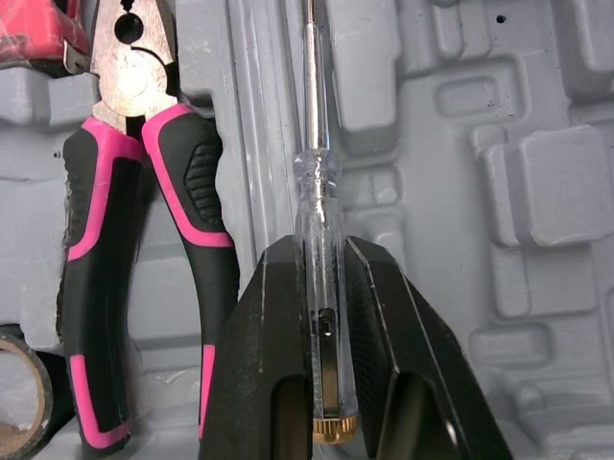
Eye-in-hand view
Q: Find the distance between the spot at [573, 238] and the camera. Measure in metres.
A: Roughly 0.094 m
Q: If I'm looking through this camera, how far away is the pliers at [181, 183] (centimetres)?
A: Roughly 11.1 cm
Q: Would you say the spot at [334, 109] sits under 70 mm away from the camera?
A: No
